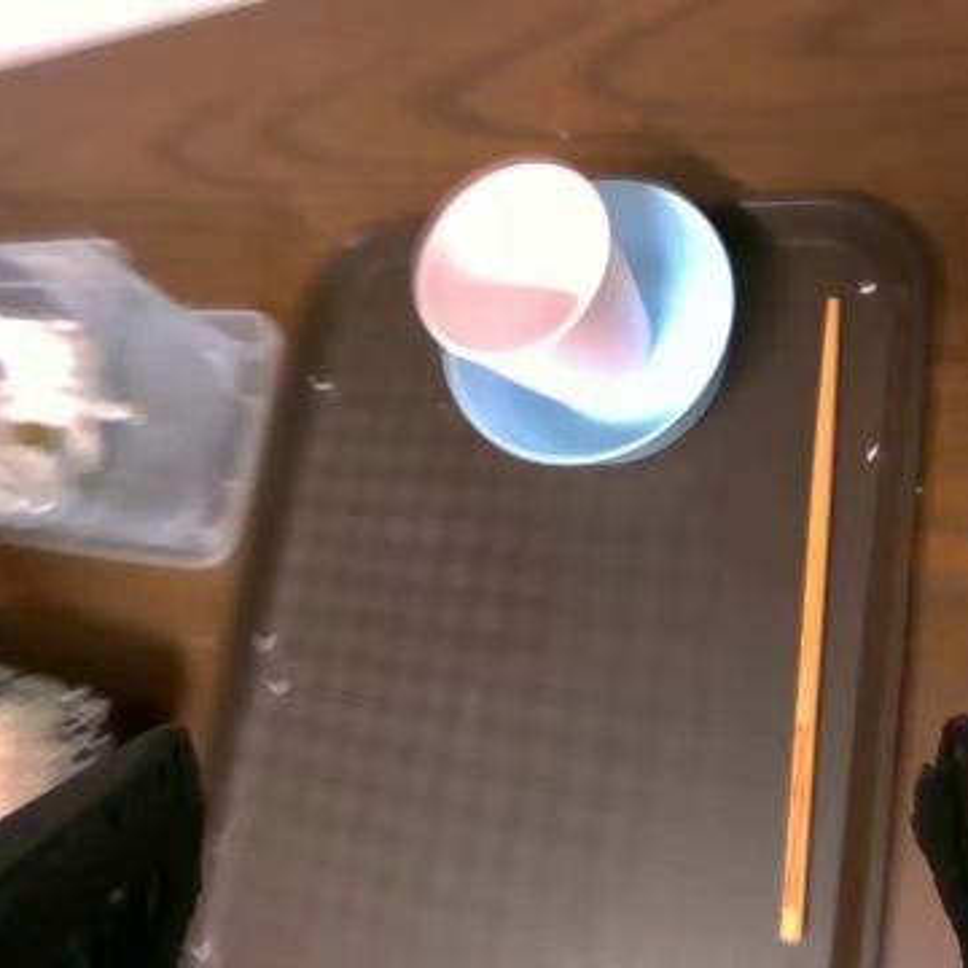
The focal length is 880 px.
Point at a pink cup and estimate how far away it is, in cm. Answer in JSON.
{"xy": [531, 305], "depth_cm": 31.4}
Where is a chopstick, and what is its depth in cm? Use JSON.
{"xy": [791, 915], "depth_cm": 30.7}
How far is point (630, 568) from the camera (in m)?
0.361
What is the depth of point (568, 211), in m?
0.310
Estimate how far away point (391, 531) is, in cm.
41.1
